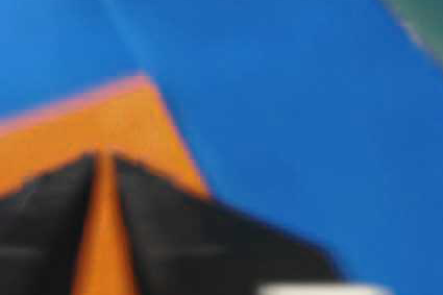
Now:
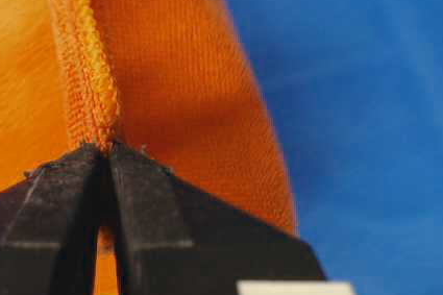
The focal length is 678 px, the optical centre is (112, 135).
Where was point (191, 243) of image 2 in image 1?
on the gripper
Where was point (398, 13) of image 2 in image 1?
[202, 137]
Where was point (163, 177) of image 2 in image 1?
on the gripper
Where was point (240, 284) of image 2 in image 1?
on the gripper
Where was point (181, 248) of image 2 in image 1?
on the gripper
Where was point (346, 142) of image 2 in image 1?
hidden
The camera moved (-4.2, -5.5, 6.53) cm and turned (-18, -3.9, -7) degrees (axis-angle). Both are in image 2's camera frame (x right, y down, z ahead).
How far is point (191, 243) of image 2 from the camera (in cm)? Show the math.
In image 1: it moves with the camera, so can't triangulate
Estimated depth ≈ 9.0 cm
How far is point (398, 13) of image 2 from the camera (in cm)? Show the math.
In image 1: (202, 137)
Lens distortion: small
With the camera's turn undone = (202, 137) rotated by (18, 3.9, 7) degrees = (268, -69)
Parallax in x = 268 − 398 = -130 px
Pixels from centre = 268 − 112 = 156 px
Depth = (focal length × move right − pixels from centre × move ahead) ÷ parallax = (678 × (-4.2) − 156 × 6.53) ÷ (-130) = (-2847.6 − 1018.68) ÷ (-130) = -3866.28 ÷ (-130) = 29.7 cm
